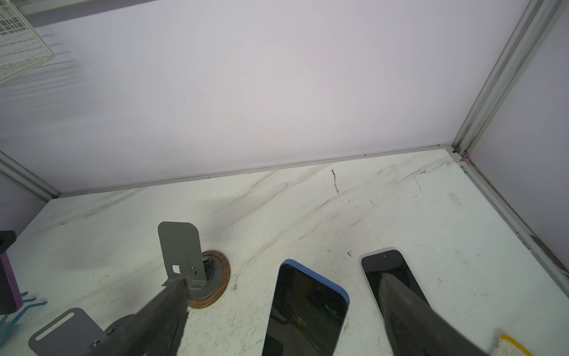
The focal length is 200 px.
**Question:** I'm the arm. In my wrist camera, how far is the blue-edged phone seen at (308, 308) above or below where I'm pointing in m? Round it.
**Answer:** down: 0.11 meters

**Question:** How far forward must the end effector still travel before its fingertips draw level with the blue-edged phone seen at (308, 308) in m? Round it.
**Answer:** ~0.06 meters

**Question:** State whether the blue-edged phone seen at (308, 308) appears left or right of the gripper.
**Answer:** right

